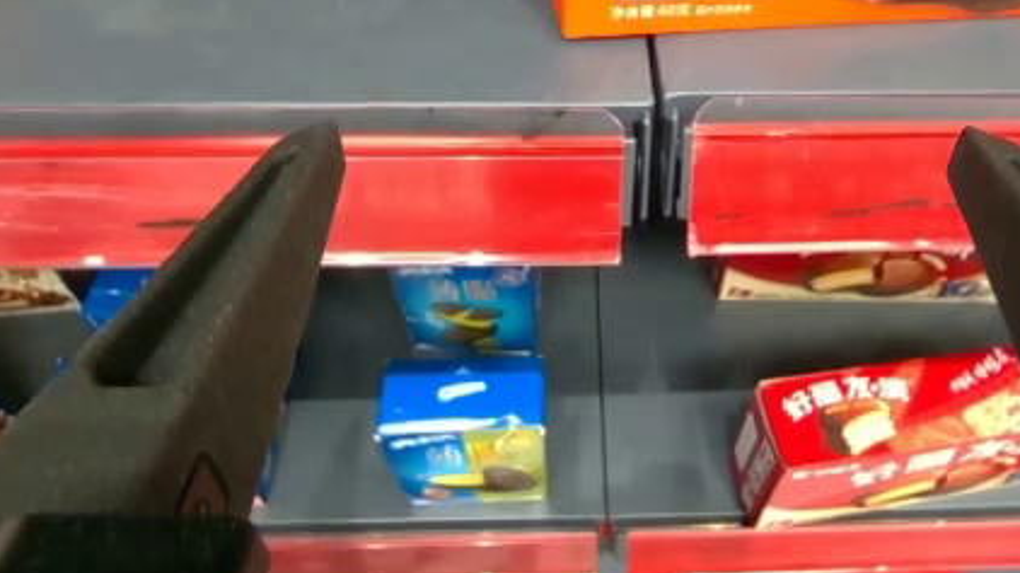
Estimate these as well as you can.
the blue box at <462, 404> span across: 9.3 centimeters.
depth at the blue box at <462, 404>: 45.5 centimeters.
